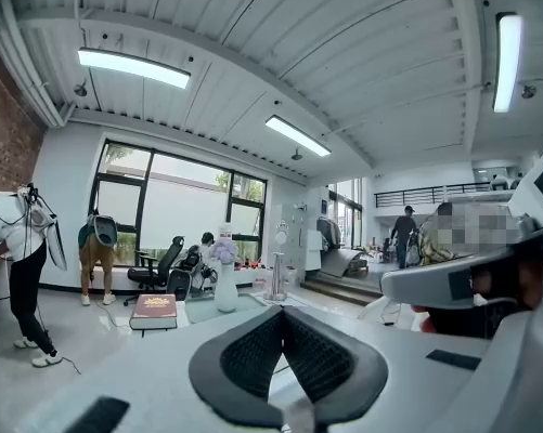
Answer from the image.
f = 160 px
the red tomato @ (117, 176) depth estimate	red tomato not found
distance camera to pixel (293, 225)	12 ft
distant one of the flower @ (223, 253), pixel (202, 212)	pixel (202, 212)
